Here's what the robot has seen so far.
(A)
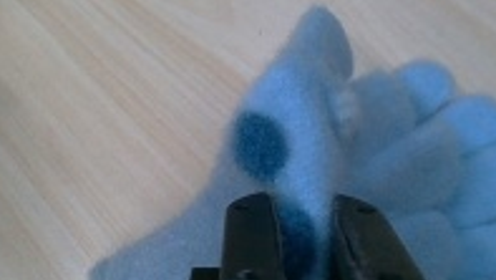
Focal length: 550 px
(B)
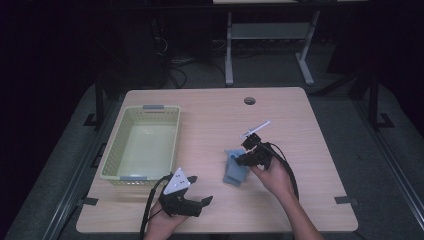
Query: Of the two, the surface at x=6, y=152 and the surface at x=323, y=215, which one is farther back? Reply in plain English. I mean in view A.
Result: I'd go with the surface at x=6, y=152.
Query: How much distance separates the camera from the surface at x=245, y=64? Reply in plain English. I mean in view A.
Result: Maybe 7.4 inches.
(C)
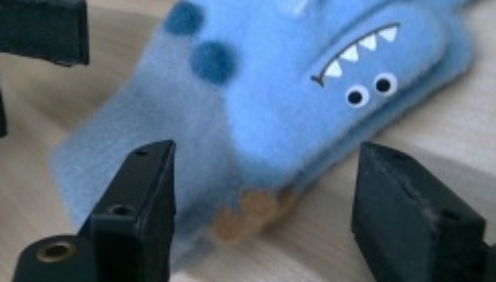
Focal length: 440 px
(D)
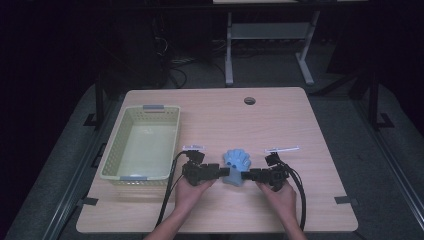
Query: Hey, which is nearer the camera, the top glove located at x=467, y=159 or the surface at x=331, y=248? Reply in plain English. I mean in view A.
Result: The surface at x=331, y=248 is closer to the camera.
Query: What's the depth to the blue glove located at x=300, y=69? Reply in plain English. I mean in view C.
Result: Somewhere near 4.9 inches.
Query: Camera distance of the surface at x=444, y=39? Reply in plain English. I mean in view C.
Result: Somewhere near 4.4 inches.
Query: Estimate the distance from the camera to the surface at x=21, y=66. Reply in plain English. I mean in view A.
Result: 8.1 inches from the camera.
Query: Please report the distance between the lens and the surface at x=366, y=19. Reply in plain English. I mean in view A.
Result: Depth: 7.3 inches.
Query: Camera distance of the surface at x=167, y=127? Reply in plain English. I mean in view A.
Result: 7.3 inches from the camera.
